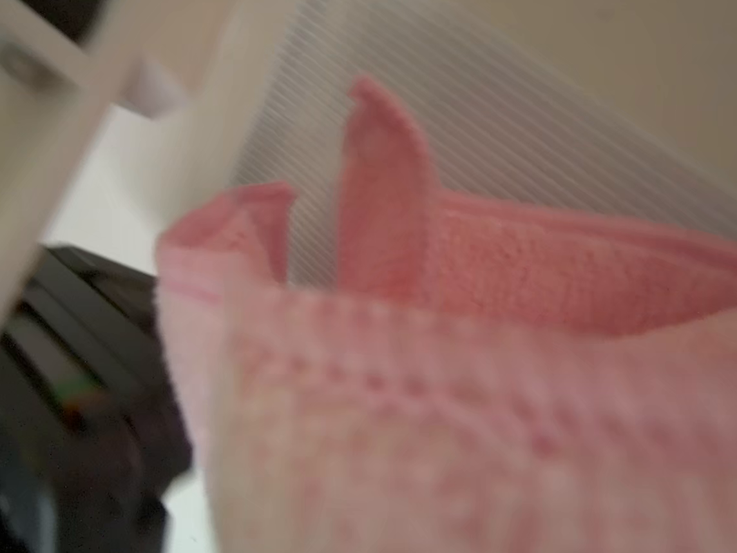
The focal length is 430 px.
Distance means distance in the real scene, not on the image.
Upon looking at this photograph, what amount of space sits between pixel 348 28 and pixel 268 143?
0.037 meters

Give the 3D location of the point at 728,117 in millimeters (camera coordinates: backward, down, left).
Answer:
(-104, -30, -73)

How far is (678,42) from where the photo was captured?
0.104m

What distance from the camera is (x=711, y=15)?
0.333ft

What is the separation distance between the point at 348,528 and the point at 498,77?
0.102 m

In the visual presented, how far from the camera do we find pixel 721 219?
0.107 metres

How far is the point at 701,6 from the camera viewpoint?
102 mm

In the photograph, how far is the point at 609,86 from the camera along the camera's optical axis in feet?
0.355

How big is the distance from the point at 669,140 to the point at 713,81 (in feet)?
0.039

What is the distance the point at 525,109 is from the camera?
114 mm

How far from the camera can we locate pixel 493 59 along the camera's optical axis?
113 millimetres

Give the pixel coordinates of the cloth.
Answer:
[490, 456]

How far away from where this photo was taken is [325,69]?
0.125m

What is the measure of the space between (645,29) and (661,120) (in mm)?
18

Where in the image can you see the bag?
(363, 91)

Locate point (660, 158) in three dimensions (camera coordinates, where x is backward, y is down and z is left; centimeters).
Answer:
(-10.8, -2.4, -6.3)
